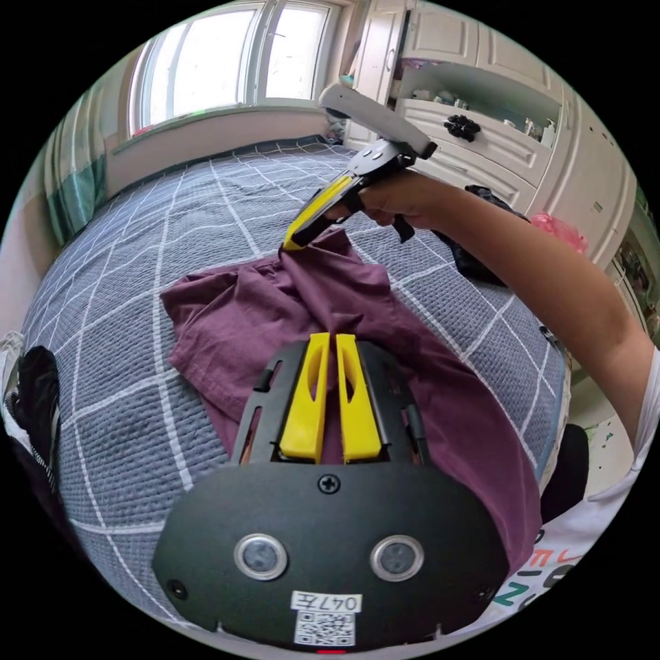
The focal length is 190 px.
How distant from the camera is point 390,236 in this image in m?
0.390

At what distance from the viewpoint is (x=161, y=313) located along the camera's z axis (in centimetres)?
20.9

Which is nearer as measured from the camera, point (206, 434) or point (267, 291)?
point (206, 434)

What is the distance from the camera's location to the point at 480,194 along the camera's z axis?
1.488 feet

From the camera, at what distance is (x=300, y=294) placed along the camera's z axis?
237 millimetres

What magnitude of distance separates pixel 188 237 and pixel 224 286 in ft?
0.770

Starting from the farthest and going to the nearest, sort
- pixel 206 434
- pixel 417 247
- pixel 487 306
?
1. pixel 417 247
2. pixel 487 306
3. pixel 206 434

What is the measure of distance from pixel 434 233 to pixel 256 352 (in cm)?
52.7

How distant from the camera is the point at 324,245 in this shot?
0.987 ft

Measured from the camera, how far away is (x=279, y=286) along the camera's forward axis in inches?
9.92

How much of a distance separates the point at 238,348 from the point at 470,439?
0.277 metres

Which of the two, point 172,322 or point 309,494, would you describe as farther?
point 172,322

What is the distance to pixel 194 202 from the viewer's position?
41.5 centimetres

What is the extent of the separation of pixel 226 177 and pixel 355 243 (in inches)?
28.30

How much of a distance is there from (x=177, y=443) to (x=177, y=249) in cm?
34.9

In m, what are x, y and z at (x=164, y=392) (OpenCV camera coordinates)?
(-0.186, 0.063, 0.159)

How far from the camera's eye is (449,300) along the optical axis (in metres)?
0.308

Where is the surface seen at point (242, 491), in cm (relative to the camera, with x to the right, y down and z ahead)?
(-2.7, 4.5, 4.2)

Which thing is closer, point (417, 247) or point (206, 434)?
point (206, 434)

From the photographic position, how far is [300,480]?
1.83 inches

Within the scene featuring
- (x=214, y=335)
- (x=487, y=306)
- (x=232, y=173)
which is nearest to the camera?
(x=214, y=335)

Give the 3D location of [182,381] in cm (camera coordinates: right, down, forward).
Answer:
(-16.7, 5.1, 17.2)

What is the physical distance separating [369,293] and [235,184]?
0.691m
